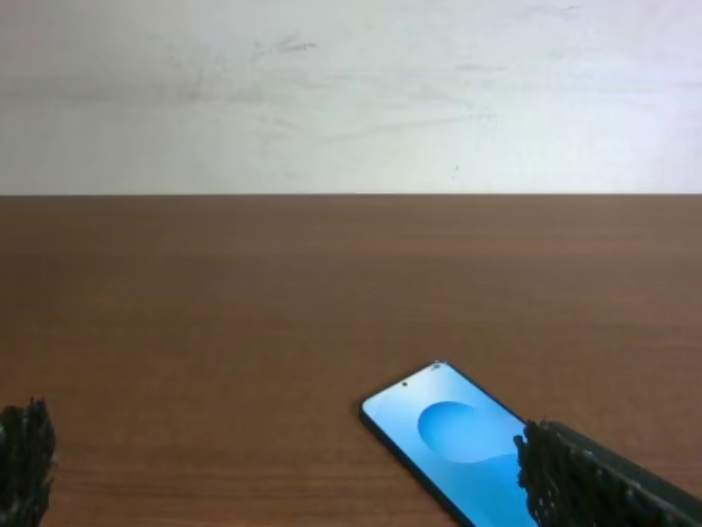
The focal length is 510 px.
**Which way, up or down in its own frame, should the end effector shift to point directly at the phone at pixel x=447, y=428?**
Go down.

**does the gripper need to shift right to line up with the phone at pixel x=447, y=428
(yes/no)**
Yes.

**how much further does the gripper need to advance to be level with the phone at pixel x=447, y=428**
158 mm from the fingertips.

